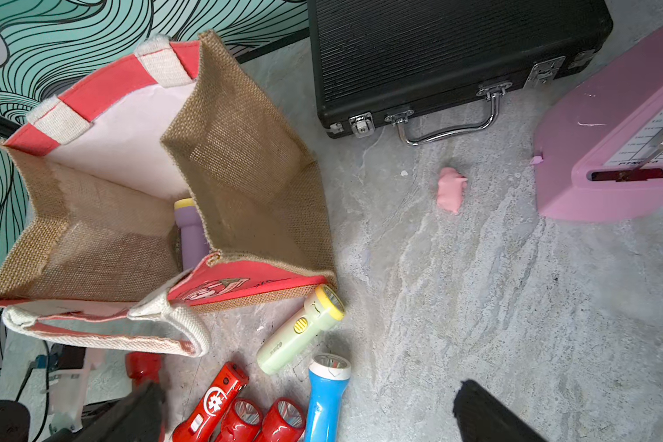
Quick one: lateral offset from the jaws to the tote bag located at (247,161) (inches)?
2.1 inches to the left.
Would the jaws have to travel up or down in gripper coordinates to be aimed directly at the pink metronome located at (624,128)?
Up.
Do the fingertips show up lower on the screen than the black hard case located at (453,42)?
Yes.
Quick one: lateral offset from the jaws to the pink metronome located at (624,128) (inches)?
9.2 inches to the right.
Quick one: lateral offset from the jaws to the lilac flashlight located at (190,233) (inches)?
6.1 inches to the left.
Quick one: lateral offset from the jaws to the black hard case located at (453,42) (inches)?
6.6 inches to the right.
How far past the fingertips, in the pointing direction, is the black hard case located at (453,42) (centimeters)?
32.6 centimeters.
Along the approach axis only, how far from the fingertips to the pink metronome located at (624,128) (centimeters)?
16.2 centimeters.
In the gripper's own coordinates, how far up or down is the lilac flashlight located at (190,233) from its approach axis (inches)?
3.8 inches down.
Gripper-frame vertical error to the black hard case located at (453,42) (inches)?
4.5 inches up.
